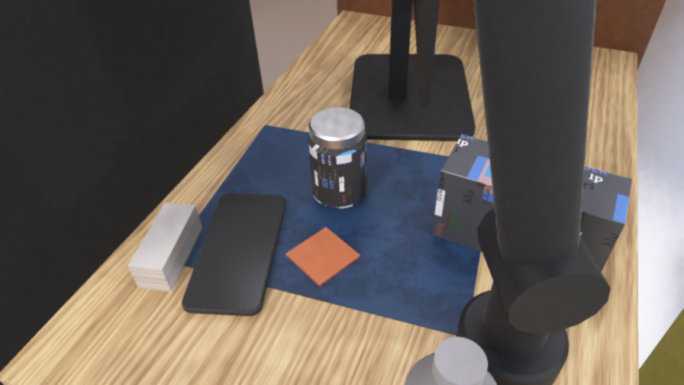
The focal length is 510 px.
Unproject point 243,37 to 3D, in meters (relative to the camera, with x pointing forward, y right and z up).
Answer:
(1.084, -0.207, 0.327)

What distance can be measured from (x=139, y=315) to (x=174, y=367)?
72 mm

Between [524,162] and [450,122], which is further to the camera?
[450,122]

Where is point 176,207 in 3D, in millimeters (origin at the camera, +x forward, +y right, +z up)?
(545, -175, -16)

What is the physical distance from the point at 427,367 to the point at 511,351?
12.1cm

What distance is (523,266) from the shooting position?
0.334 meters

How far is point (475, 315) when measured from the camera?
17.19 inches

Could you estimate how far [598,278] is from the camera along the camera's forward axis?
1.057ft

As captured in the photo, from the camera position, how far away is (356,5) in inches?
37.86

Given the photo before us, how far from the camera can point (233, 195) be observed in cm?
59.4

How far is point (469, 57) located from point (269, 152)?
15.00 inches

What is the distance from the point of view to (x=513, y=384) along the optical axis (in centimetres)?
39.9

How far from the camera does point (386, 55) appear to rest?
82.5 centimetres

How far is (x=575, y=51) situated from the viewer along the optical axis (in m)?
0.225

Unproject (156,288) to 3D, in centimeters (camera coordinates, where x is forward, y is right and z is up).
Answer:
(50.7, -18.4, -9.5)

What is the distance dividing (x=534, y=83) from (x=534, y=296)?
15.4 centimetres

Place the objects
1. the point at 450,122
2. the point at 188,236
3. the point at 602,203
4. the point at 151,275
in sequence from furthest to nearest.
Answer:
the point at 450,122 > the point at 188,236 > the point at 151,275 > the point at 602,203

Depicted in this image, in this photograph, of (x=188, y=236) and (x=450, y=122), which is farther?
(x=450, y=122)

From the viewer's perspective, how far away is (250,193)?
1.995ft

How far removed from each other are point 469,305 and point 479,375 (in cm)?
16.2

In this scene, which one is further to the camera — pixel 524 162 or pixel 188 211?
pixel 188 211

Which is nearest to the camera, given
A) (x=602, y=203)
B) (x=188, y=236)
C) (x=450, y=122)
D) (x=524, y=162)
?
(x=524, y=162)

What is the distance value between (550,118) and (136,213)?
80.4 cm
